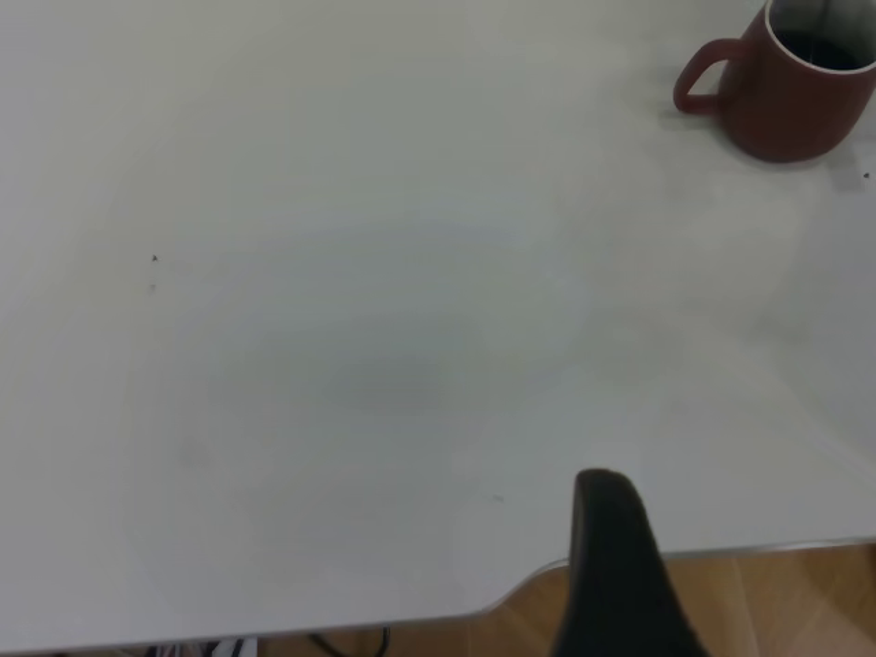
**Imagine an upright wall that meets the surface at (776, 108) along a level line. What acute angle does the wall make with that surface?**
approx. 0 degrees

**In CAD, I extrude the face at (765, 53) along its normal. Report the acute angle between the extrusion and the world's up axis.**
approx. 87 degrees

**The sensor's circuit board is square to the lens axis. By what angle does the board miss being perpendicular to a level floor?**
approx. 64 degrees

